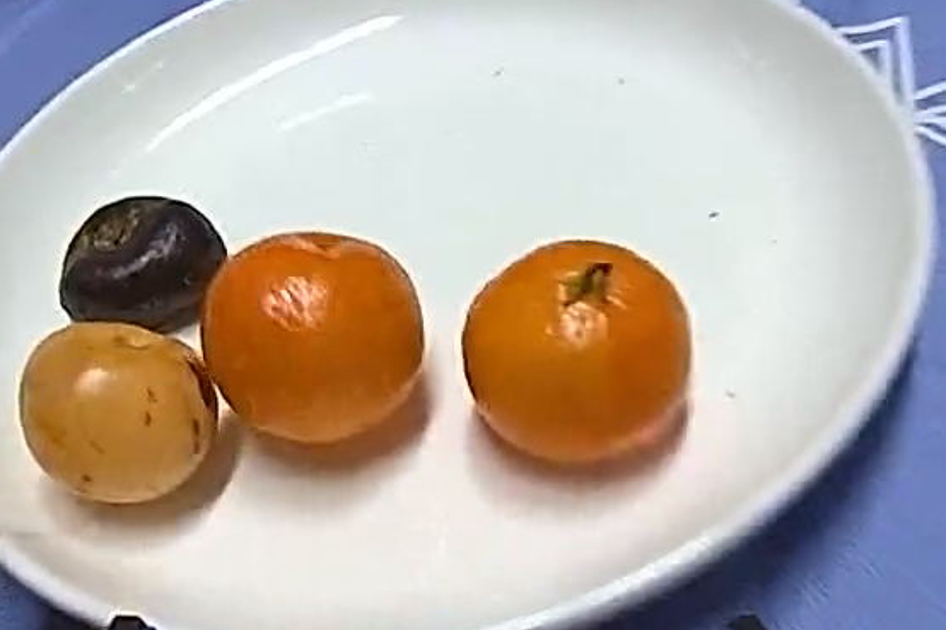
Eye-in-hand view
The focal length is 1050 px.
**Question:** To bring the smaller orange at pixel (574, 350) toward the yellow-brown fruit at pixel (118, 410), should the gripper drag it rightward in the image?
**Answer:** No

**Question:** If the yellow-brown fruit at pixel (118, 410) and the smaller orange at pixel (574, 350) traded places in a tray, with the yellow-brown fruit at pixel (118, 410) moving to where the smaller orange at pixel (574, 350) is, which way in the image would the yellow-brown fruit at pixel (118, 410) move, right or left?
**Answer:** Right

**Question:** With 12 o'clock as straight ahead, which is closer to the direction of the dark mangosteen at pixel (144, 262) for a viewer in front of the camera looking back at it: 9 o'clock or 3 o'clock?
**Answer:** 3 o'clock

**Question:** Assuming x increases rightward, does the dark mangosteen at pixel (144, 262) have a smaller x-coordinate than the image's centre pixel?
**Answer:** Yes

